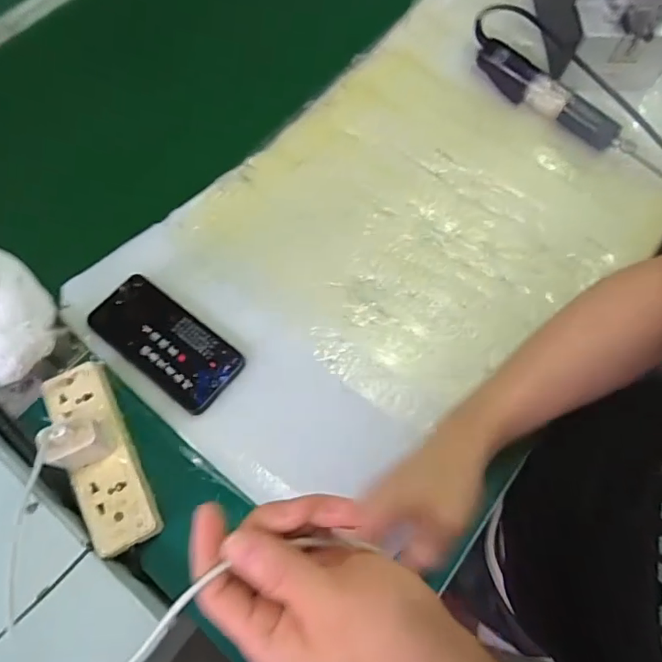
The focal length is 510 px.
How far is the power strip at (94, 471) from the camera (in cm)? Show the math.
Edge pixels: (57, 374), (126, 551)
Real size ≈ 17.2 cm
Size in pixels = √((126 − 57)² + (551 − 374)²) = 190 px
Distance from the camera = focal length × real size ÷ size in pixels = 510 × 17.2 ÷ 190 = 46.2 cm
